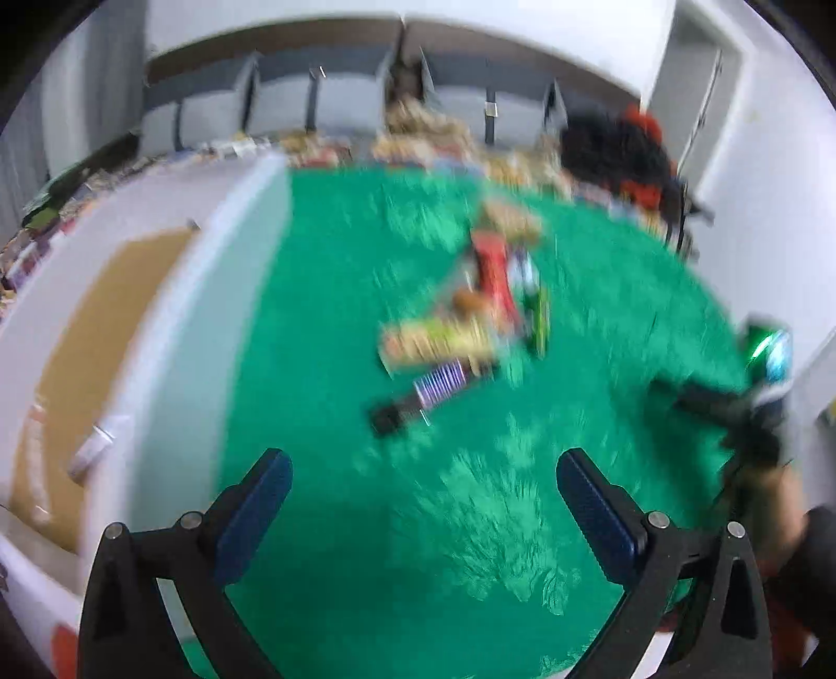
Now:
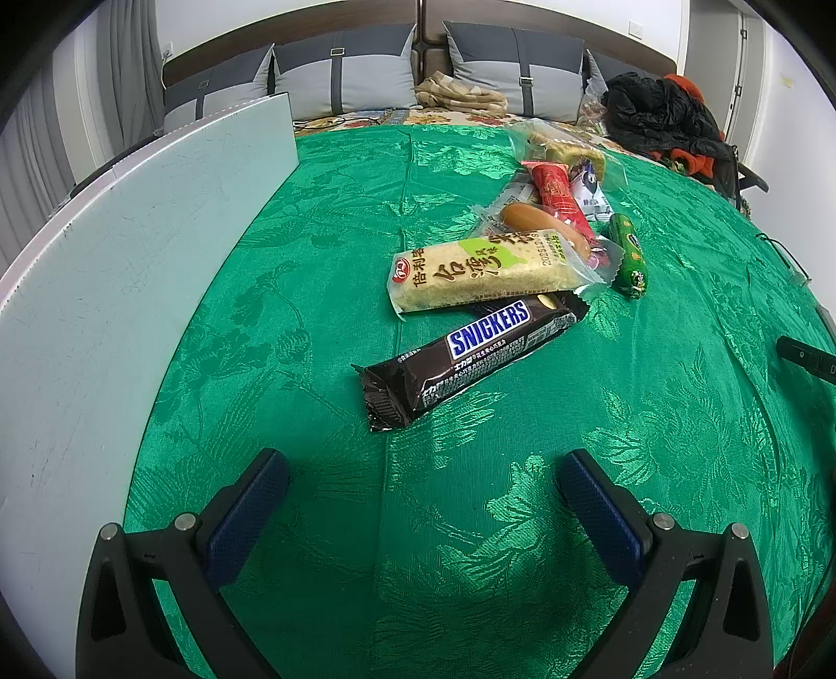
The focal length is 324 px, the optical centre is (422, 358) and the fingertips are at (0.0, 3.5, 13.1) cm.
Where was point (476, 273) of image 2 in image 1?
[434, 350]
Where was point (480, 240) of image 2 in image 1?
[437, 321]
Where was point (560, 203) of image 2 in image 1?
[495, 285]
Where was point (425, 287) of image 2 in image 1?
[404, 356]
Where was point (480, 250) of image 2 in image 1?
[437, 333]
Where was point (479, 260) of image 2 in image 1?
[436, 341]
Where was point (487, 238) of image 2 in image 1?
[441, 321]
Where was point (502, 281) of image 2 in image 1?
[449, 355]
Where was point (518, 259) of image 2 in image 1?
[459, 343]
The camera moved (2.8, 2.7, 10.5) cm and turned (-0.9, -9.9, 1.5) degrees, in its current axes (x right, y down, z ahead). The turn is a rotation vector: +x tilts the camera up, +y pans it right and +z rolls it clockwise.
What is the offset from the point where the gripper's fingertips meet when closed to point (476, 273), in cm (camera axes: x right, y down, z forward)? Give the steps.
In image 1: (434, 350)
Lens distortion: small
Without the rotation = (434, 350) rotated by (0.9, 9.9, -1.5) degrees = (491, 344)
Shift in y = 344 - 273 = 71 px
Pixels from centre = 344 - 358 = -14 px
Depth = (focal length * move down - pixels from centre * move ahead) / shift = (324 * 2.7 - (-14) * 10.5) / 71 = (874.8 - (-147)) / 71 = 1021.8 / 71 = 14.4 cm
Right of the camera: about 2.5 cm
Down from the camera: about -3.9 cm
From the fingertips = (right, down, depth) - fingertips = (2.5, -3.9, 14.4) - (0.0, 3.5, 13.1) = (2.5, -7.4, 1.3) cm
Between the fingers? no
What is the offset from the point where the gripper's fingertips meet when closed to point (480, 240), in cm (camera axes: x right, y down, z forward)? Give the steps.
In image 1: (437, 321)
Lens distortion: too large to triangulate
Depth: about 14.5 cm
Right of the camera: about 2.8 cm
Down from the camera: about -5.7 cm
From the fingertips = (right, down, depth) - fingertips = (2.8, -5.7, 14.5) - (0.0, 3.5, 13.1) = (2.8, -9.2, 1.4) cm
Between the fingers? no
